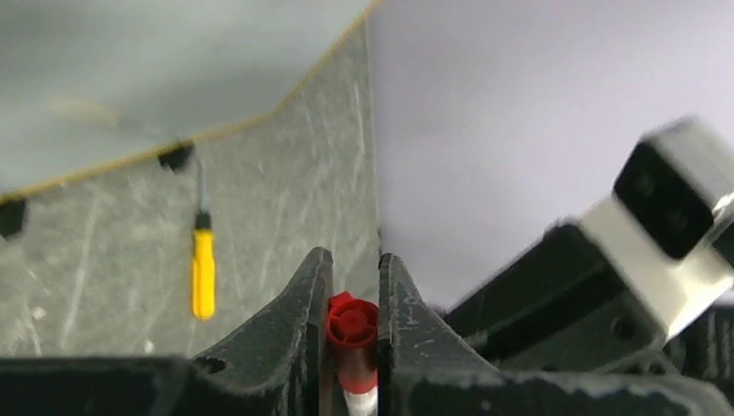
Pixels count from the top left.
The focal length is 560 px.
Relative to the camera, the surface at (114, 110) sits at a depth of 35.3 cm.
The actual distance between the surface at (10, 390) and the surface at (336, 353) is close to 8.9 cm.
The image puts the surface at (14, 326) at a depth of 39.2 cm.
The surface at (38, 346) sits 40.7 cm from the camera.
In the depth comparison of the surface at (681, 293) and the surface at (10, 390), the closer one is the surface at (10, 390).
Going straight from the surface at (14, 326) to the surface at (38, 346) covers 2.4 cm.
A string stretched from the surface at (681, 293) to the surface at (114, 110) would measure 32.8 cm.
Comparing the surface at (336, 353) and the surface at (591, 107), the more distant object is the surface at (591, 107).
